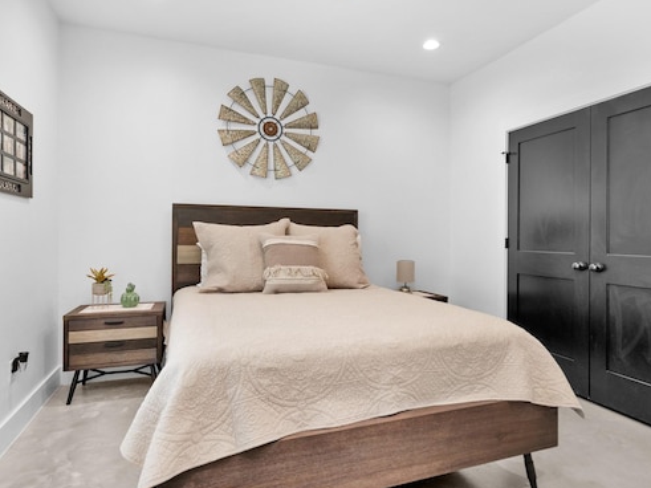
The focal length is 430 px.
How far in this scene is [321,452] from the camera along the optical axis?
57.5 inches

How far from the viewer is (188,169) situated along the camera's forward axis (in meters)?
3.60

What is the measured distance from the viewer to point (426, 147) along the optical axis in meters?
4.33

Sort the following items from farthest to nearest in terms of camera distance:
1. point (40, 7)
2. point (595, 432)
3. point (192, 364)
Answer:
point (40, 7)
point (595, 432)
point (192, 364)

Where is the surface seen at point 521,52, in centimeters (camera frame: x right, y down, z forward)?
(160, -156, 351)

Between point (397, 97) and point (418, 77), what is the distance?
0.97 ft

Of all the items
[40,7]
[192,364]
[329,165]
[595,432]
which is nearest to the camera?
[192,364]

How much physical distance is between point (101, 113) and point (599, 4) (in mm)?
3619

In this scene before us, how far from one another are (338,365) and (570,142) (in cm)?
257

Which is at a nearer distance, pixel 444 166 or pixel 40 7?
pixel 40 7

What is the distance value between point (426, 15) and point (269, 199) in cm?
187

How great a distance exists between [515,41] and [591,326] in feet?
7.45

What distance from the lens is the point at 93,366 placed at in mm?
2804

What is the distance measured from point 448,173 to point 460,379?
3087mm

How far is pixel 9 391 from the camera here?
2.34 m

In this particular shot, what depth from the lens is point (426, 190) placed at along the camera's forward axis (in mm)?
4326

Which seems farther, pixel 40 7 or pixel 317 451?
pixel 40 7

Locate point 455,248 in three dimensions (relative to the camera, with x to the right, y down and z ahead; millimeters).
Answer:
(1306, 47, 4322)

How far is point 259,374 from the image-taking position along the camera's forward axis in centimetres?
143

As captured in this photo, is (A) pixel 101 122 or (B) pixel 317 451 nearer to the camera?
(B) pixel 317 451

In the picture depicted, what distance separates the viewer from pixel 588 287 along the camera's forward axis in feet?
9.57

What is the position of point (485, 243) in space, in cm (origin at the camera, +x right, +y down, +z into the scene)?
(145, -1, 389)

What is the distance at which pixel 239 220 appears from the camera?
11.9 ft
